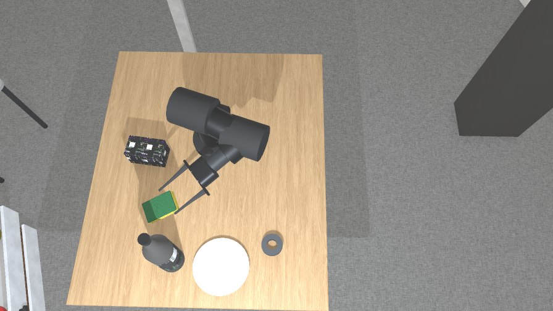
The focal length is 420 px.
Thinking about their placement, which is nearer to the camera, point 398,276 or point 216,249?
point 216,249

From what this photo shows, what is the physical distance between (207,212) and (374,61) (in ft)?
5.68

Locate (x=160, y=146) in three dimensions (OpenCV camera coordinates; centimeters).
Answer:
(-37.9, -2.9, 136.1)

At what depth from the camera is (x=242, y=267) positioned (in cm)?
127.1

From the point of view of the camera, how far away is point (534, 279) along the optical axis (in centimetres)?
211.2

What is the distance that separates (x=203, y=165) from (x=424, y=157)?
5.249ft

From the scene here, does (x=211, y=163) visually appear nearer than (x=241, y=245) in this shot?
Yes

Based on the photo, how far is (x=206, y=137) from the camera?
133.8 cm

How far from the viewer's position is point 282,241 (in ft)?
4.31

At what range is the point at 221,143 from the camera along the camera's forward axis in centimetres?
115.5

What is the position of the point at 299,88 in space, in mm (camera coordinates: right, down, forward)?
(83, -246, 1537)

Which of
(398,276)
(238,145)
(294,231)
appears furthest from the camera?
(398,276)

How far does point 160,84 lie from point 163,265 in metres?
0.70

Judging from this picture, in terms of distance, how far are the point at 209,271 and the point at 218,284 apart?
0.05 metres

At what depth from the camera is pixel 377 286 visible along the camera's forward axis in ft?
6.90

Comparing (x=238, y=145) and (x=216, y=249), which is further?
(x=216, y=249)

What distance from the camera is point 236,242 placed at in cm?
129.7

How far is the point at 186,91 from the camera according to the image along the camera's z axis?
1.15m

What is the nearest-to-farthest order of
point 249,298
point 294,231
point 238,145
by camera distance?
point 238,145 → point 249,298 → point 294,231

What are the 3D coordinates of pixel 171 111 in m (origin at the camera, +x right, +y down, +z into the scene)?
(-0.285, -0.120, 1.133)

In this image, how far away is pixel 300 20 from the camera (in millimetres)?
2779

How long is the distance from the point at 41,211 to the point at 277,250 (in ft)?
5.29

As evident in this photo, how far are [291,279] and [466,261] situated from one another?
1294 millimetres
